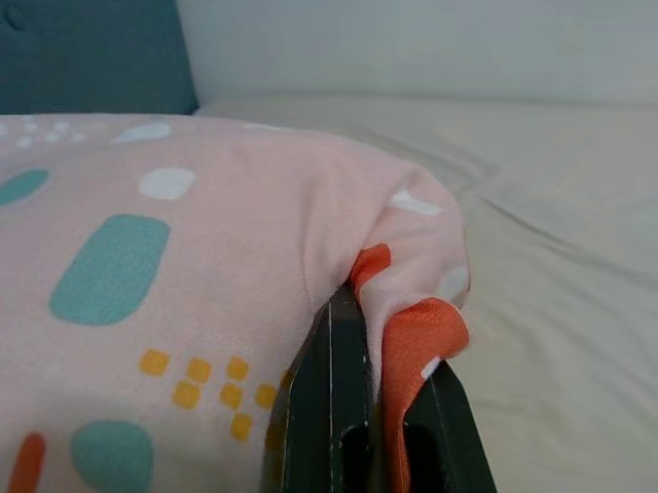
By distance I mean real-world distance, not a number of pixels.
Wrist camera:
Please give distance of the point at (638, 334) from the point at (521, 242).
15.1 cm
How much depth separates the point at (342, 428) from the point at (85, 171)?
4.6 cm
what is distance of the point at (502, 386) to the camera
35.3 cm
